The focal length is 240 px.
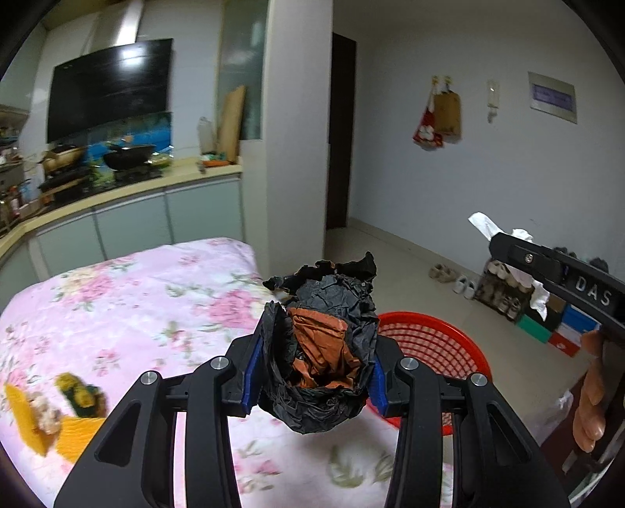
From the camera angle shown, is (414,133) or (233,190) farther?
(414,133)

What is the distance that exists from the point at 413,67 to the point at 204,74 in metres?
1.601

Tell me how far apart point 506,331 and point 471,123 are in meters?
1.444

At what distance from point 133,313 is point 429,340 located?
457mm

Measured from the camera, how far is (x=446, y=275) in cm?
157.4

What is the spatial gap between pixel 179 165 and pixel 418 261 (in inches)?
75.72

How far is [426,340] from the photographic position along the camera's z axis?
339 mm

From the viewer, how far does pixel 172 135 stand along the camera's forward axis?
119.9 cm

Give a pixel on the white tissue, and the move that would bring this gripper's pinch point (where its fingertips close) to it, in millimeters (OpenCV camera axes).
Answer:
(488,225), offset (129, -60, 9)

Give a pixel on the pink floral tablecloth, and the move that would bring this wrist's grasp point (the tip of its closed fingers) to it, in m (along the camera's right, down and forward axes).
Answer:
[117,305], offset (-0.310, 0.038, 0.156)

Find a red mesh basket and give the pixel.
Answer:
(438, 352)

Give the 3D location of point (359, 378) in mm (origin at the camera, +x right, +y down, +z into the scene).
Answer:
(18, 44, 81)

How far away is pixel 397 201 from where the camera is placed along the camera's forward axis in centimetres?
202.8

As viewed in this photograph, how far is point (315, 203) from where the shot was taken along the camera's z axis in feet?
3.607

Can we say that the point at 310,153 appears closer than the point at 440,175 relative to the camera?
Yes

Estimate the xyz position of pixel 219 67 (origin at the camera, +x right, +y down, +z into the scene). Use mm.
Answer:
(-605, -1252, 1112)

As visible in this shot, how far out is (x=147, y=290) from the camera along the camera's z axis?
32.8 cm

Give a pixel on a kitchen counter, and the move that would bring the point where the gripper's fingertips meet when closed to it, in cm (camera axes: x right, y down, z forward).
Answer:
[129,192], offset (-78.8, -32.6, 65.7)

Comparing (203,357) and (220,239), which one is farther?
(220,239)

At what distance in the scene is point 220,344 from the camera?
0.824 ft

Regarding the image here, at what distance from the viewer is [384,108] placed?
5.797 feet
